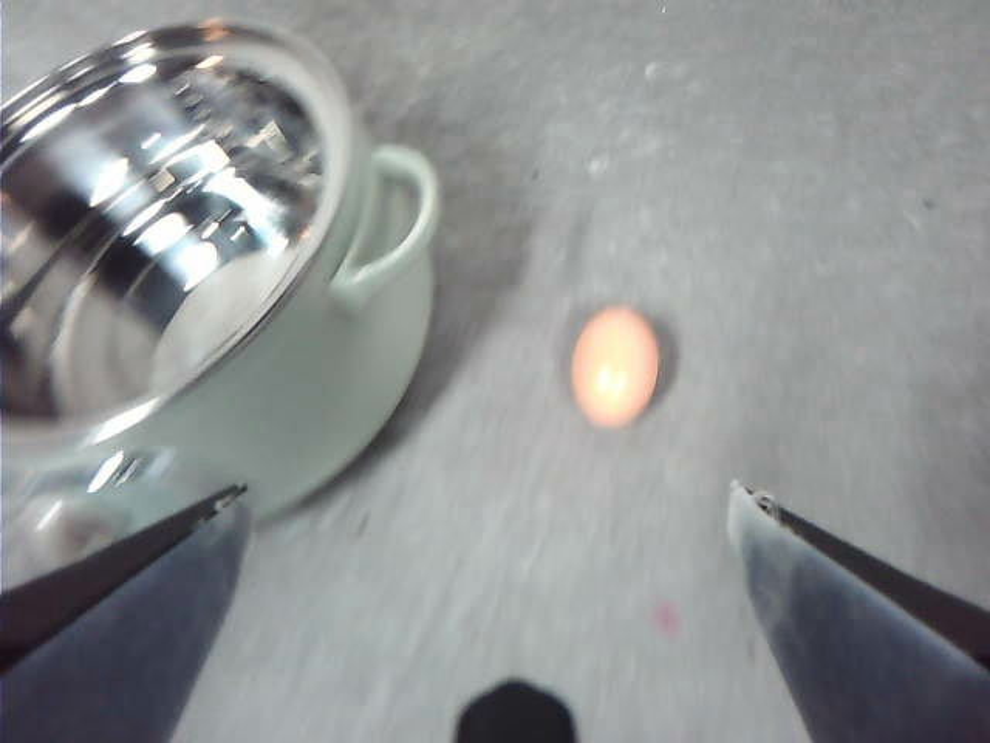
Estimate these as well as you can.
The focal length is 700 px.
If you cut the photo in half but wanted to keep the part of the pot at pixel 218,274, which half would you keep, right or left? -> left
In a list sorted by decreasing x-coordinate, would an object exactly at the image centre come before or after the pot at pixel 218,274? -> before
